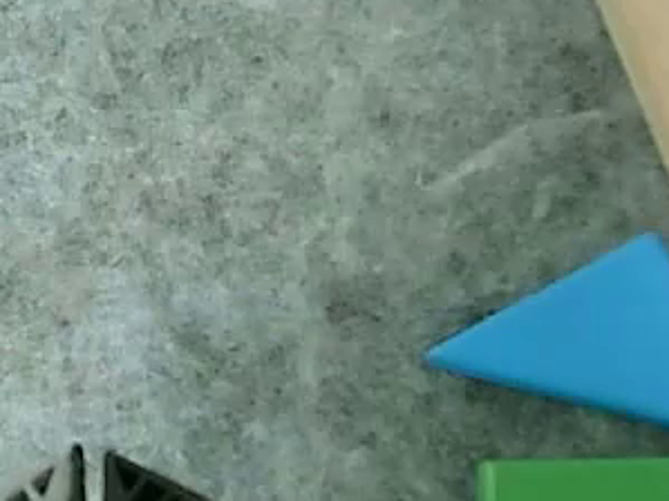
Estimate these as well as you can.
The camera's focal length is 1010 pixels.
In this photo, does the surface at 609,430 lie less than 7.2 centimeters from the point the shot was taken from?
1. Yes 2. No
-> 2.
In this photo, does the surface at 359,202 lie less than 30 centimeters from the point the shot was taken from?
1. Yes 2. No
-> 1.
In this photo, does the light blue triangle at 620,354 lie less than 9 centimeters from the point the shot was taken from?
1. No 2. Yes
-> 1.
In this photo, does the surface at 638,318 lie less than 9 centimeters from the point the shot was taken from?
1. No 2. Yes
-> 1.
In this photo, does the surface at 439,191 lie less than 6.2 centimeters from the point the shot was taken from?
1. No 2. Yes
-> 1.
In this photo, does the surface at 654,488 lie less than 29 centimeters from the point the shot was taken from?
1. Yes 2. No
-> 1.
